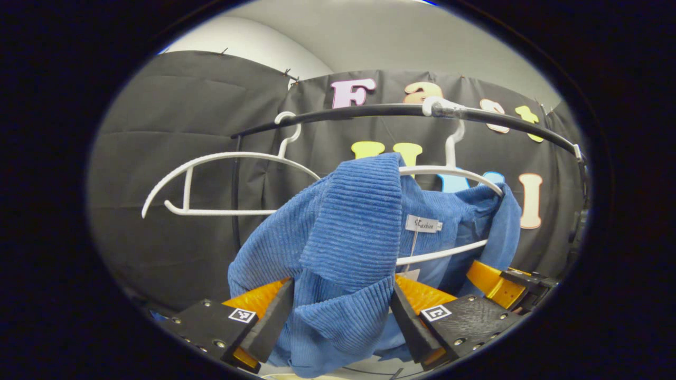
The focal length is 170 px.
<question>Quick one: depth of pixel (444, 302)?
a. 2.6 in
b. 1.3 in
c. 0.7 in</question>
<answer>a</answer>
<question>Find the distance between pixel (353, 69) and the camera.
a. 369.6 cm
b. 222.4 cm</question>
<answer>b</answer>
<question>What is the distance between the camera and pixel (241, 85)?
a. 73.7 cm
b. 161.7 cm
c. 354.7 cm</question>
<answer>a</answer>
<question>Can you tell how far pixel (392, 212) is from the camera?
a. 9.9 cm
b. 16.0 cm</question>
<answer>a</answer>
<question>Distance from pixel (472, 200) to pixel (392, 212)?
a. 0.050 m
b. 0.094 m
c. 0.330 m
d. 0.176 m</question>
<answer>d</answer>
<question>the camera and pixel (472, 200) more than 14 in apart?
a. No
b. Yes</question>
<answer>a</answer>
